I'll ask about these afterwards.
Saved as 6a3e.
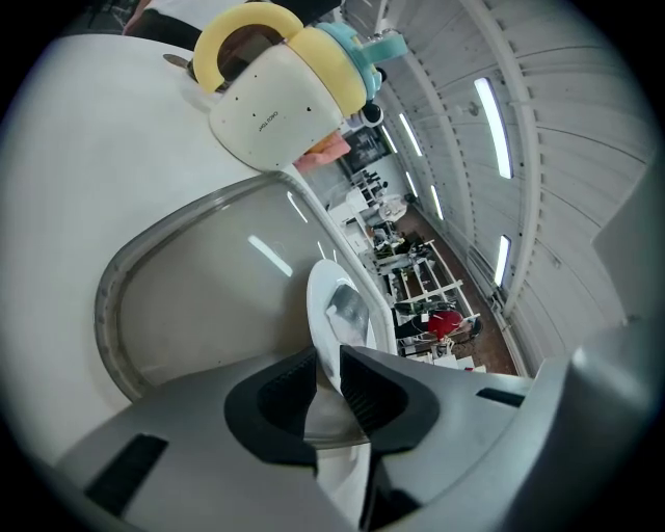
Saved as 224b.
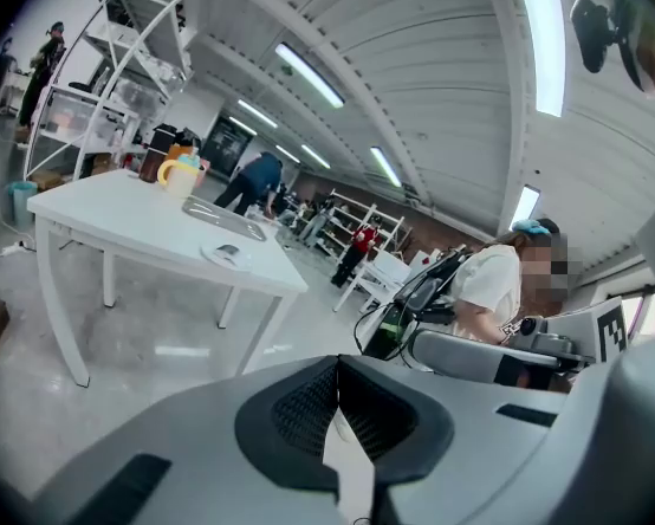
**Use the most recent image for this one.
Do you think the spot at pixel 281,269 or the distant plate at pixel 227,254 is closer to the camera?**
the distant plate at pixel 227,254

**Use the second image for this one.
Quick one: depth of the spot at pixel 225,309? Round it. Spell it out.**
one hundred six centimetres

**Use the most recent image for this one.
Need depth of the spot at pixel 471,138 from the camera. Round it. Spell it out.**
one hundred seventy-three centimetres

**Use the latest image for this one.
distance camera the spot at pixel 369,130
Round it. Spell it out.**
three hundred eight centimetres

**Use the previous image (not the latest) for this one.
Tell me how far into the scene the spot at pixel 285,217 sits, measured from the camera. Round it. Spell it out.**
twenty-one centimetres

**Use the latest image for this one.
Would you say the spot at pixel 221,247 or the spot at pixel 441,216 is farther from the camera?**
the spot at pixel 441,216

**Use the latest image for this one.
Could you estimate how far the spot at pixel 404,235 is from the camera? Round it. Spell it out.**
four hundred twenty-six centimetres

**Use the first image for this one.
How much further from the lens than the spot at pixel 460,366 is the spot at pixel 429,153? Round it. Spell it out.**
one hundred thirty-four centimetres

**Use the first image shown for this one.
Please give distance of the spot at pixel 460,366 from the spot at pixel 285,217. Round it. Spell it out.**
three hundred eighty-one centimetres

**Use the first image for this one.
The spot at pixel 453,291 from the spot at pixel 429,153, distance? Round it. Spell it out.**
four hundred one centimetres

